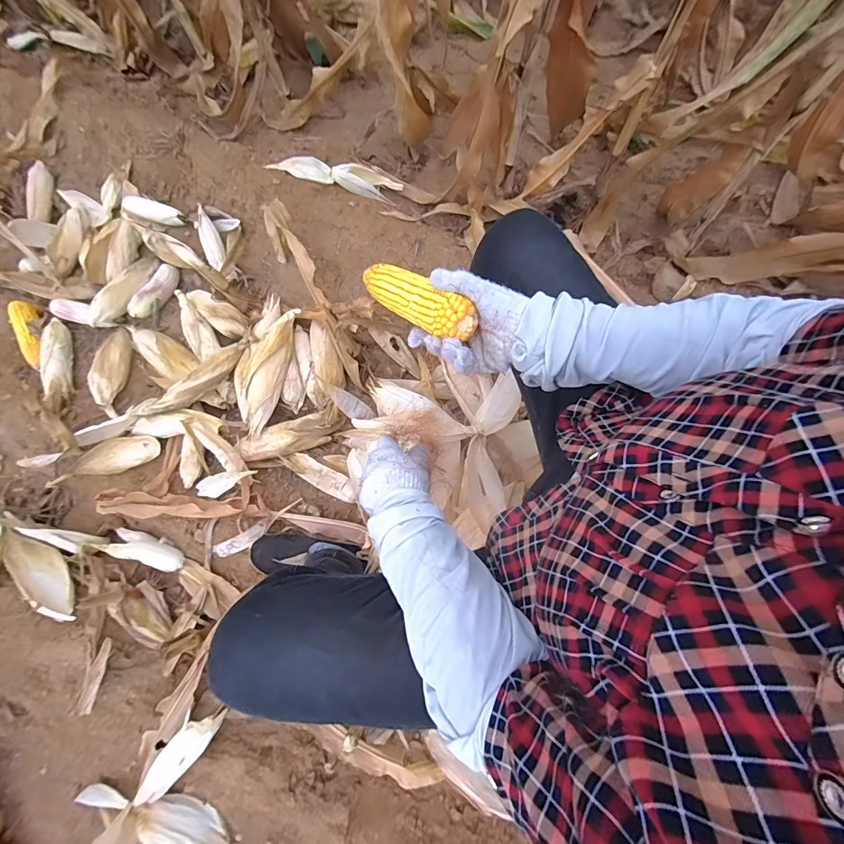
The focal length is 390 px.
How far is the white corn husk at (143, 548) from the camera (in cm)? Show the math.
Edges: (105, 545), (182, 568)
True span ≈ 17.9 cm
Span in the image = sqrt((182 - 105)^2 + (568 - 545)^2) = 80 px
Distance = focal length * true span / span in the image = 390 * 17.9 / 80 = 87.3 cm
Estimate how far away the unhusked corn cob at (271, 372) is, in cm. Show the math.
Edges: (289, 310), (253, 436)
True span ≈ 30.6 cm
Span in the image = sqrt((289 - 253)^2 + (436 - 310)^2) = 131 px
Distance = focal length * true span / span in the image = 390 * 30.6 / 131 = 91.1 cm
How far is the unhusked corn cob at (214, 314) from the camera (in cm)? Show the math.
Edges: (193, 290), (245, 336)
True span ≈ 17.0 cm
Span in the image = sqrt((245 - 193)^2 + (336 - 290)^2) = 69 px
Distance = focal length * true span / span in the image = 390 * 17.0 / 69 = 96.1 cm
